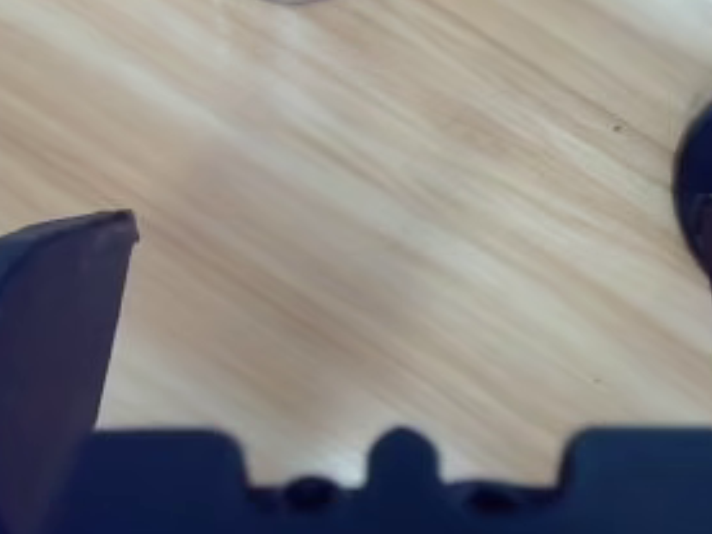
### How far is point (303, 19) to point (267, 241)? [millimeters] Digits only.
97

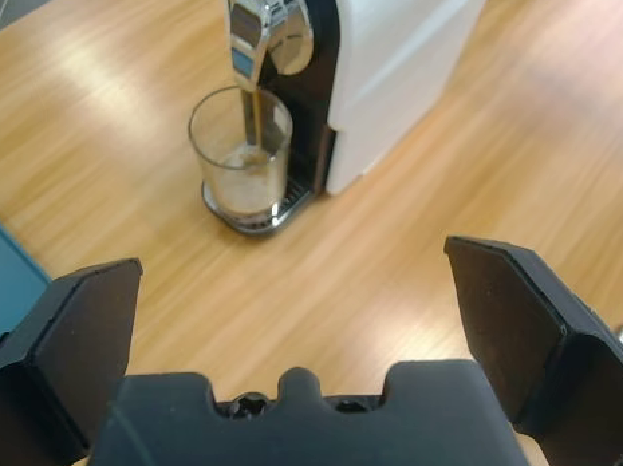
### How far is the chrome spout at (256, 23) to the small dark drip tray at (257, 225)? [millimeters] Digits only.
158

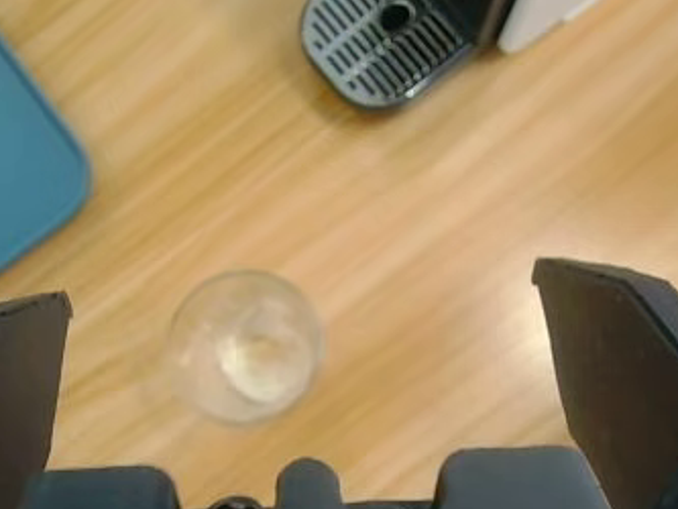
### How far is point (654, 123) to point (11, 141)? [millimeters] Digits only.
386

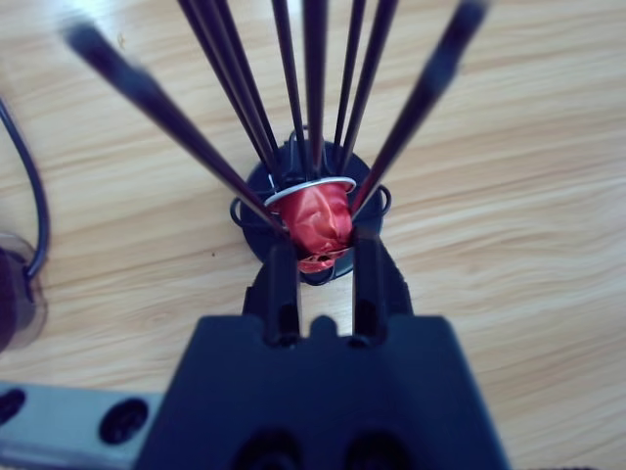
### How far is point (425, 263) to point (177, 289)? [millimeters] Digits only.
198

